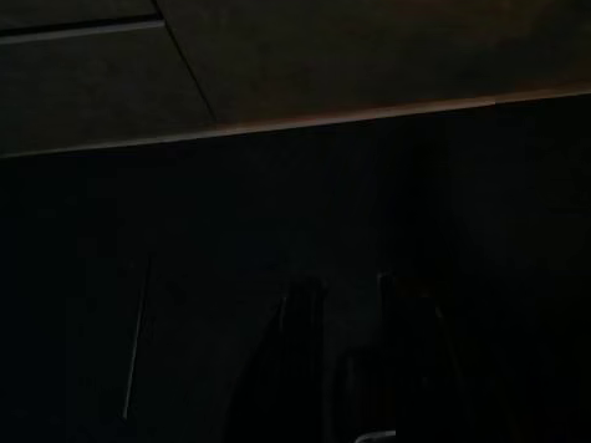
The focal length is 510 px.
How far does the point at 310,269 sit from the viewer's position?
2.248 ft

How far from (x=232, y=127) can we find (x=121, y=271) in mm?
242

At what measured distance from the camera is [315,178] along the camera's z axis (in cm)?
69.6

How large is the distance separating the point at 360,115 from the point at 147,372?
0.435m

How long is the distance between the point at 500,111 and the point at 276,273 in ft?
1.266

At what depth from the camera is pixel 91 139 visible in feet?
2.225

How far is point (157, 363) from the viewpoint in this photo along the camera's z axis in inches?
26.01

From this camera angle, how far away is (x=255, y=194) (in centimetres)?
69.8

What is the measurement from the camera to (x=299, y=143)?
0.701 meters

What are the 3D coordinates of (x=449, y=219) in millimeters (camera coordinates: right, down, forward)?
(211, -3, 681)

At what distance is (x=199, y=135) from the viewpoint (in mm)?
698

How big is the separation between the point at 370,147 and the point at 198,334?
33.9 centimetres

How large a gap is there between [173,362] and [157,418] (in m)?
0.068

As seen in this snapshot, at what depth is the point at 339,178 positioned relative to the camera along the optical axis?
2.277 ft

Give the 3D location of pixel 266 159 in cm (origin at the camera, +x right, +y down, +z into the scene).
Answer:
(-3.8, -8.6, 70.2)

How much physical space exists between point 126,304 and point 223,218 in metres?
0.167

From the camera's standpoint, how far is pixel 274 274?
2.246 ft

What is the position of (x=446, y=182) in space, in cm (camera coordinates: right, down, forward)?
(20.8, -5.4, 68.6)
